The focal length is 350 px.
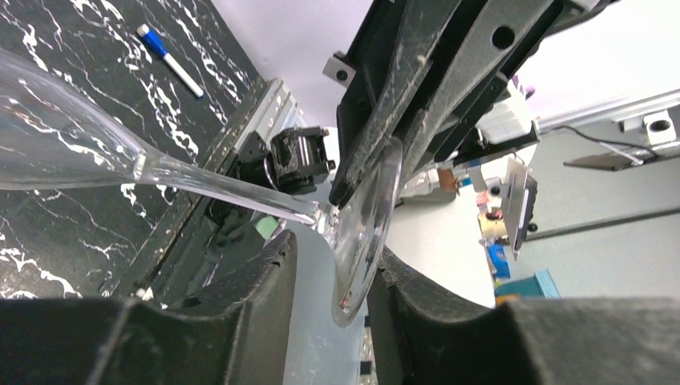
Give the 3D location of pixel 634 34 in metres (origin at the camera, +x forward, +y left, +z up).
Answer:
(0.562, -0.494, 0.264)

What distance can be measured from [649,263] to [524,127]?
2.527m

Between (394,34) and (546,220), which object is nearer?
(394,34)

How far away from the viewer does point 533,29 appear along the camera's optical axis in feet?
0.492

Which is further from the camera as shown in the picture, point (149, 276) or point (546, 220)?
point (546, 220)

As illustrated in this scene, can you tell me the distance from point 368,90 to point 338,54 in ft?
0.109

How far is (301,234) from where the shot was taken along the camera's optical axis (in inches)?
26.04

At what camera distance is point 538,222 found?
269.8 cm

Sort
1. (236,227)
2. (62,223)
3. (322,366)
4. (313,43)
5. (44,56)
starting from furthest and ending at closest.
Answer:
(313,43)
(322,366)
(236,227)
(44,56)
(62,223)

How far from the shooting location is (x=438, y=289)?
0.086 metres

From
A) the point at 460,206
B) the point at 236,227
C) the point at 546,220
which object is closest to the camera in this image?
the point at 236,227

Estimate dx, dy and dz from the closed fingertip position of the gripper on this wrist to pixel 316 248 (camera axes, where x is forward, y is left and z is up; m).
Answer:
(0.550, 0.033, -0.087)

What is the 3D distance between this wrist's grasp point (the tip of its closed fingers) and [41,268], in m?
0.273

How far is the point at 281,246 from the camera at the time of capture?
4.70 inches

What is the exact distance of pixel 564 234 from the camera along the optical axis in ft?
8.395

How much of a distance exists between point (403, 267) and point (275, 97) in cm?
65.6

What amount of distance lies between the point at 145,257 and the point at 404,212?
10.054 ft

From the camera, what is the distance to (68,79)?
0.338 meters

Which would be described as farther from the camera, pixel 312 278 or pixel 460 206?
pixel 460 206

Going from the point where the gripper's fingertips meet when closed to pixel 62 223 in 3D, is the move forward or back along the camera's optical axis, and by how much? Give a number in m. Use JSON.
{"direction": "forward", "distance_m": 0.152}

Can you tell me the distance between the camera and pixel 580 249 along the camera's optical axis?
96.04 inches

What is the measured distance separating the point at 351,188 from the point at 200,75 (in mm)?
483

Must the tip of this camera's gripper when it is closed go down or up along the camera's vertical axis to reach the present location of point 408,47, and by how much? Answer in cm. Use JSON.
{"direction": "up", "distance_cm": 6.8}

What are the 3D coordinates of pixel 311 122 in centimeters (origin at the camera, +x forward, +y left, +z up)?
(79.5, 5.1, 16.8)

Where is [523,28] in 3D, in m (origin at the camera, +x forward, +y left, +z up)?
(0.122, -0.068, 0.060)

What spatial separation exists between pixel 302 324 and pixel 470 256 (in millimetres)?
2387

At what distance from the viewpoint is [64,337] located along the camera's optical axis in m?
0.031
